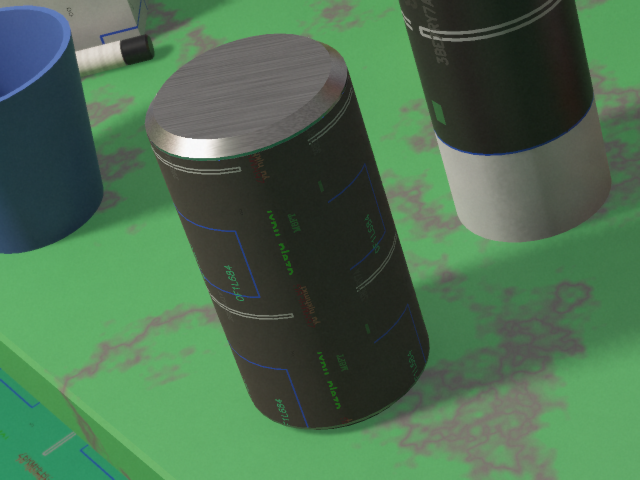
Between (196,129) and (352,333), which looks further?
(352,333)

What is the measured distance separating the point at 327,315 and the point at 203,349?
0.326ft

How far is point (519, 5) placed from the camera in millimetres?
584

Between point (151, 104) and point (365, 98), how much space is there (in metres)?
0.214

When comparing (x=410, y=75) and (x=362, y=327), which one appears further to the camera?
(x=410, y=75)

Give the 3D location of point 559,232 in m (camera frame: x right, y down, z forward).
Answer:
(0.088, -0.003, 0.639)

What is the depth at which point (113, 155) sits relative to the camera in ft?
2.520

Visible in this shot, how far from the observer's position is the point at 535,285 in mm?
620

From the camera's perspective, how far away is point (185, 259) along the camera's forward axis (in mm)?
690

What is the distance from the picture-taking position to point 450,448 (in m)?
0.566

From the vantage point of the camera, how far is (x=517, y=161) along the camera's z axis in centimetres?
61.9

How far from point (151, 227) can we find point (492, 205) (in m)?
0.155

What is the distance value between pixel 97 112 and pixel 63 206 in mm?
97

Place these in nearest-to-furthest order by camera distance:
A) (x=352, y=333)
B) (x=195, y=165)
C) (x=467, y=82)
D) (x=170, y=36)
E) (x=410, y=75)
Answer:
1. (x=195, y=165)
2. (x=352, y=333)
3. (x=467, y=82)
4. (x=410, y=75)
5. (x=170, y=36)

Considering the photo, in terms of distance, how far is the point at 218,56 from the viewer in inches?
22.00

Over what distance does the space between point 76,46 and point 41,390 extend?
0.748ft

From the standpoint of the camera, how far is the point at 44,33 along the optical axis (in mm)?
730

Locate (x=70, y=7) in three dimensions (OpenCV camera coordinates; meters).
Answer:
(-0.119, -0.111, 0.831)

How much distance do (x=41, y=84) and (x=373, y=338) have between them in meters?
0.194

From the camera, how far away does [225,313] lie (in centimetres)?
56.9

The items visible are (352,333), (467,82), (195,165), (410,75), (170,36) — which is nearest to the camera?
(195,165)

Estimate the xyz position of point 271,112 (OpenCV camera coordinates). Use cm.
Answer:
(-1.5, -3.8, 52.3)

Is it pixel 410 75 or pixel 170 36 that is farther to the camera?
pixel 170 36
